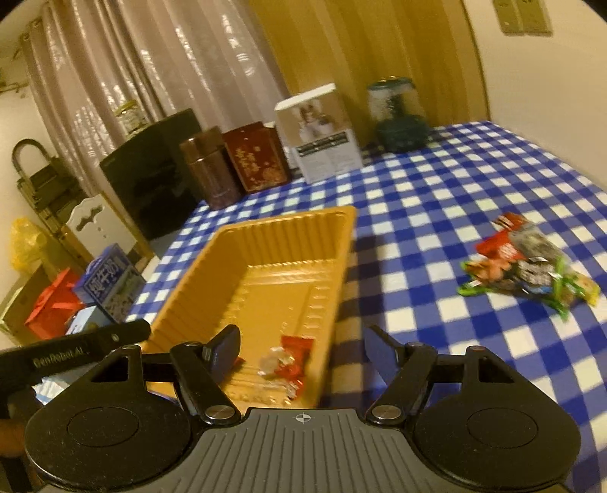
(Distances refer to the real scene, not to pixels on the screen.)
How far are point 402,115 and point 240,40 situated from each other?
118.0 centimetres

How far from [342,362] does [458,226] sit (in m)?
0.237

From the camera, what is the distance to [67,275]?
0.915 m

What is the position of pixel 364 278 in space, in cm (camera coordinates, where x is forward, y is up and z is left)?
(33.3, -1.9, -7.3)

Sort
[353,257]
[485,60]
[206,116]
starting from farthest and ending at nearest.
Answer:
1. [206,116]
2. [485,60]
3. [353,257]

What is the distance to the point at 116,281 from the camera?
2.712 ft

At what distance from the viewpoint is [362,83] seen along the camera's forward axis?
0.578m

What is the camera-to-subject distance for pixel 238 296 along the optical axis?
1.282 feet

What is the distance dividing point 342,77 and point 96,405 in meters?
0.723

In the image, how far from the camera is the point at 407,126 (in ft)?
1.735

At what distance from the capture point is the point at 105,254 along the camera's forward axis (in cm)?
81.2

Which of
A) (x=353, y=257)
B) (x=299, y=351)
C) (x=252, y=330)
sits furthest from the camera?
(x=353, y=257)

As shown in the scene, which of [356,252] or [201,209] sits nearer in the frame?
[356,252]

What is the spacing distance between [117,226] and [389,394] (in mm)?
1655

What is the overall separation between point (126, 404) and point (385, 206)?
0.441m

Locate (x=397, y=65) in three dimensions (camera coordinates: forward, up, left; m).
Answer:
(0.538, 0.475, -0.229)

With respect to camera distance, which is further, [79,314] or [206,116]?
[206,116]

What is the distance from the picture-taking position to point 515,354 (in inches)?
7.26

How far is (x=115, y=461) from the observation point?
1.37 inches

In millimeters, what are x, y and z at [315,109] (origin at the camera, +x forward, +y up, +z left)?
(506, 305, -26)

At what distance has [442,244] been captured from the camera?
322 millimetres

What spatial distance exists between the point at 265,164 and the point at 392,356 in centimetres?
60.3
